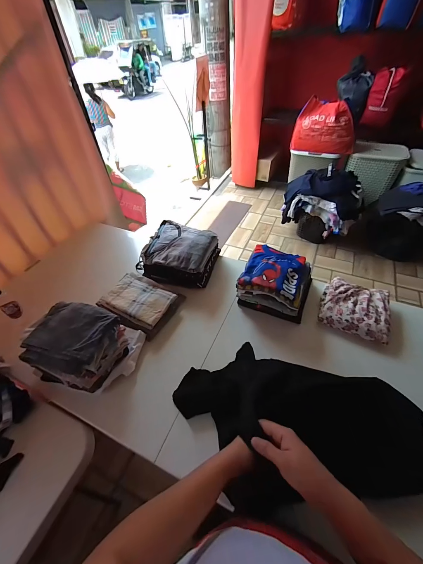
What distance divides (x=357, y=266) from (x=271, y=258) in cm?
152.2

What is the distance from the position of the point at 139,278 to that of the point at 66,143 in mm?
722

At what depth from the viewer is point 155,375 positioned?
0.762 m

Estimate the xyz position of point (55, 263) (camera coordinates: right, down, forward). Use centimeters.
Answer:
(-75.3, -9.1, 118.9)

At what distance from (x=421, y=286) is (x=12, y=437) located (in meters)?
2.428

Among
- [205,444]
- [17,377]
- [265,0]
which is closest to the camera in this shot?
[205,444]

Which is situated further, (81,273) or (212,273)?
(81,273)

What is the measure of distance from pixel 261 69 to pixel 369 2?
0.792 meters

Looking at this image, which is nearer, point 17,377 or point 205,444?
point 205,444

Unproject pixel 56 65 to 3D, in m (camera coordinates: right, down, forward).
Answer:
(-0.623, -0.869, 0.987)

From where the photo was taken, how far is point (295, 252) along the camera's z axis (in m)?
2.254

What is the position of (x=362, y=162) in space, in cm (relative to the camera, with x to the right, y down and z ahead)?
(125.5, -99.0, 204.1)

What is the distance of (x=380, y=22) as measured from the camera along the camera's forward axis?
1762mm

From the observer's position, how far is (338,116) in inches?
73.69

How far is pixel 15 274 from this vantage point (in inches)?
41.67

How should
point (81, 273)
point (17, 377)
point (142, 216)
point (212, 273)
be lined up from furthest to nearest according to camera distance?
1. point (142, 216)
2. point (81, 273)
3. point (212, 273)
4. point (17, 377)

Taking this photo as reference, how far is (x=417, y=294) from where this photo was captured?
178.1 cm

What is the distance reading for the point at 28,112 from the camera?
3.078 ft

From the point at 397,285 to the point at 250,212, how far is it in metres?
1.425

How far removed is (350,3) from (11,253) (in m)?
2.646

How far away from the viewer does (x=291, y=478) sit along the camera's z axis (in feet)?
1.127

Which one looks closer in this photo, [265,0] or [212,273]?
[212,273]

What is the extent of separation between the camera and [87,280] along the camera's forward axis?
130.7 cm
